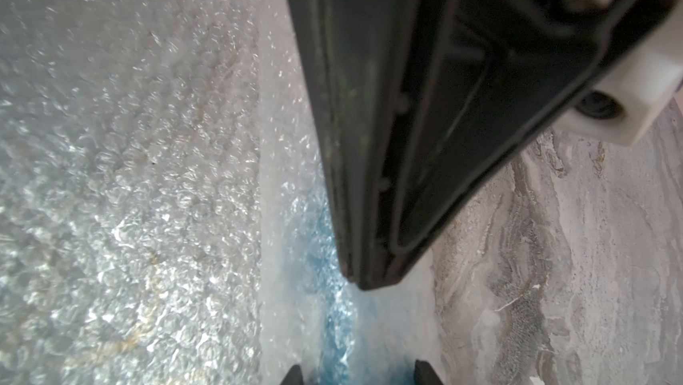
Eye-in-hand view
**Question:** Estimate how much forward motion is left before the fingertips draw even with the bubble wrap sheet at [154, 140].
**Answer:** 0.089 m

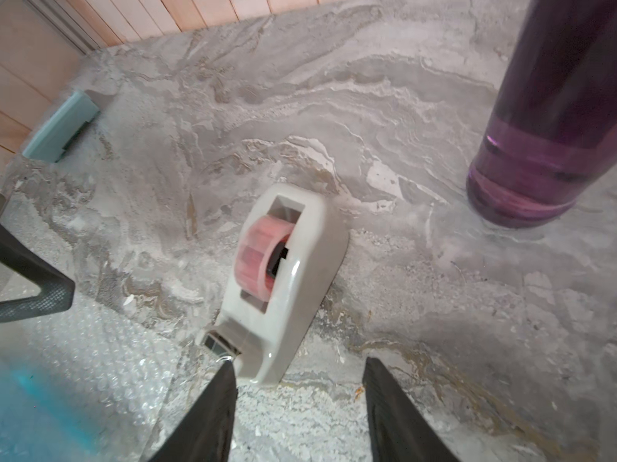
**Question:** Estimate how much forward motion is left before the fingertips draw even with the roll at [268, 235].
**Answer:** 0.069 m

